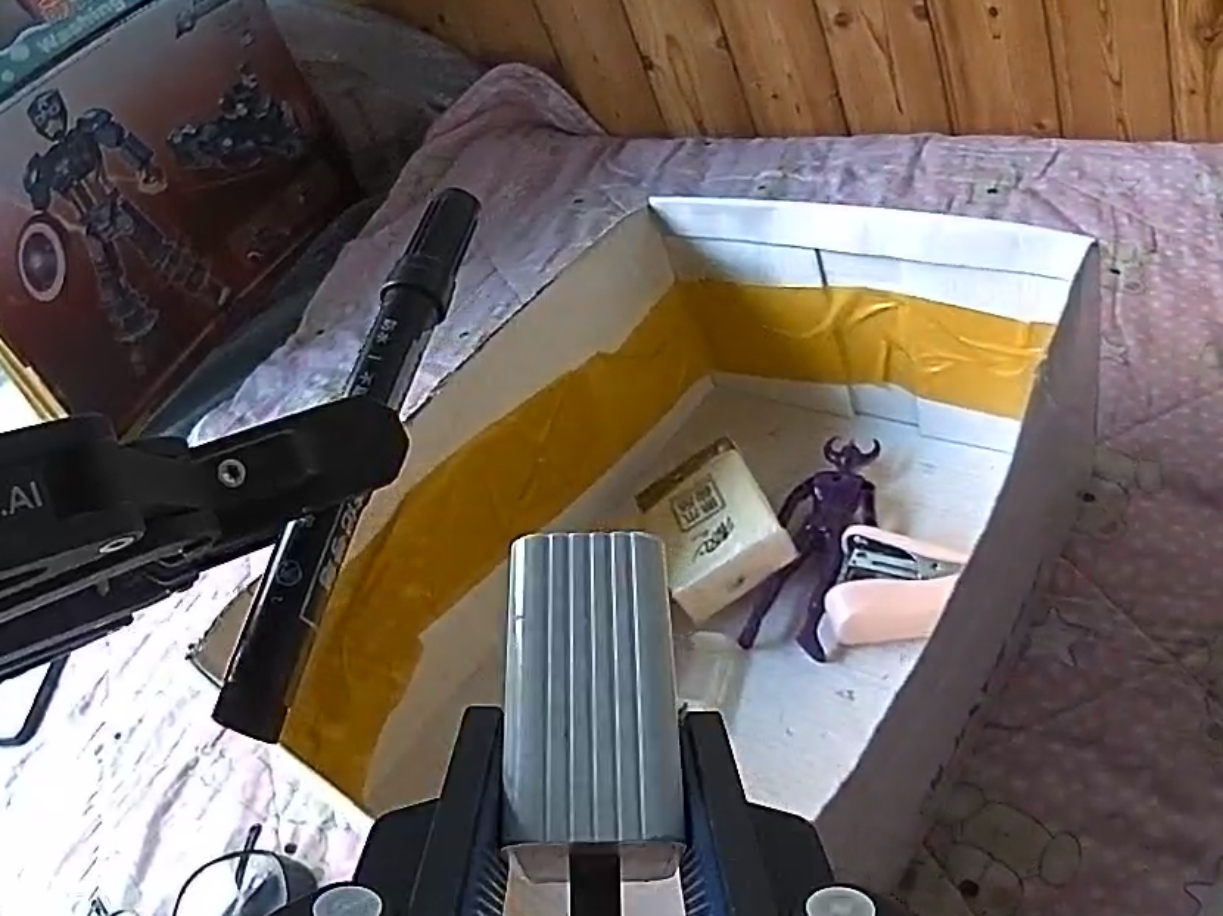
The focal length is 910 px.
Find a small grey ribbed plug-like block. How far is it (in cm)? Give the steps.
Location: (593, 709)
Opposite edges: (504, 706), (677, 706)
Size in pixels = 677 - 504 = 173 px
True size ~ 2.1 cm
Depth = focal length * true size / size in pixels = 910 * 2.1 / 173 = 11.0 cm
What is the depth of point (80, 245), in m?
0.70
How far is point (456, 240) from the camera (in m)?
0.20
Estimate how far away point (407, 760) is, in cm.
38.8
